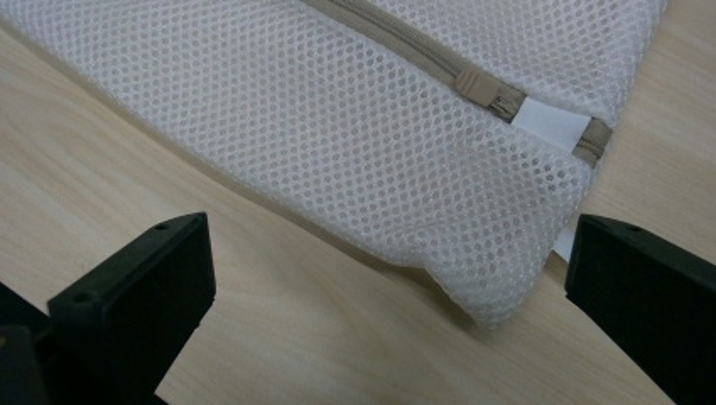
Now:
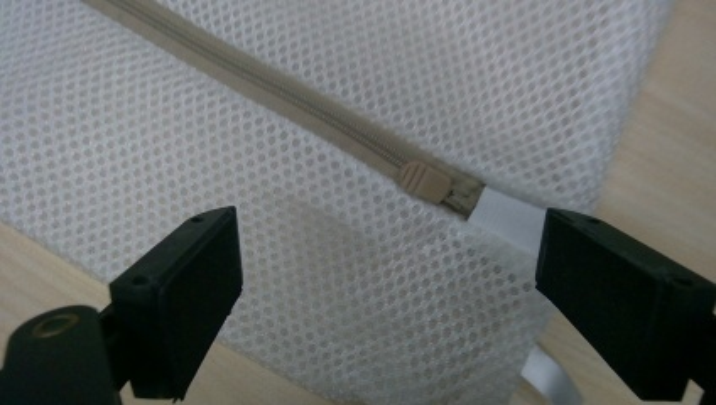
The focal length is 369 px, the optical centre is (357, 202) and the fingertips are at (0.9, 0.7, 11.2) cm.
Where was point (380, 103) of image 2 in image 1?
[441, 25]
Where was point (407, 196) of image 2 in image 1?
[460, 100]
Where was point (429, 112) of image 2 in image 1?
[482, 34]
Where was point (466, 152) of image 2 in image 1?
[512, 67]
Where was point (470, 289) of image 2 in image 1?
[511, 176]
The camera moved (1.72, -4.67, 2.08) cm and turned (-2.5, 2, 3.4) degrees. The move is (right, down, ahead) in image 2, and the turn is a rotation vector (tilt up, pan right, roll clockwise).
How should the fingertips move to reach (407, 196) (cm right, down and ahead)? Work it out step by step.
In image 1: (460, 100)
Lens distortion: small
Corrected for the turn = (460, 100) rotated by (2.5, -2, -3.4) degrees = (441, 78)
Parallax in y = 78 - 196 = -118 px
Pixels from centre = 78 - 202 = -124 px
Depth = (focal length × move down - pixels from centre × move ahead) / parallax = (369 × (-4.67) - (-124) × 2.08) / (-118) = (-1723.23 - (-257.92)) / (-118) = -1465.31 / (-118) = 12.4 cm
Right of the camera = (x - centre x) × depth / focal length = (407 - 357) × 12.4 / 369 = 1.7 cm
Down from the camera = (y - centre y) × depth / focal length = (196 - 202) × 12.4 / 369 = -0.2 cm
From the fingertips = (right, down, depth) - fingertips = (1.7, -0.2, 12.4) - (0.9, 0.7, 11.2) = (0.8, -0.9, 1.2) cm
Between the fingers? maybe
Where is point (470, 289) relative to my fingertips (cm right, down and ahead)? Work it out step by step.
In image 1: (511, 176)
Lens distortion: small
Corrected for the turn = (511, 176) rotated by (2.5, -2, -3.4) degrees = (494, 152)
Parallax in y = 152 - 289 = -137 px
Pixels from centre = 152 - 202 = -50 px
Depth = (focal length × move down - pixels from centre × move ahead) / parallax = (369 × (-4.67) - (-50) × 2.08) / (-137) = (-1723.23 - (-104)) / (-137) = -1619.23 / (-137) = 11.8 cm
Right of the camera = (x - centre x) × depth / focal length = (470 - 357) × 11.8 / 369 = 3.6 cm
Down from the camera = (y - centre y) × depth / focal length = (289 - 202) × 11.8 / 369 = 2.8 cm
From the fingertips = (right, down, depth) - fingertips = (3.6, 2.8, 11.8) - (0.9, 0.7, 11.2) = (2.7, 2.1, 0.6) cm
Between the fingers? no
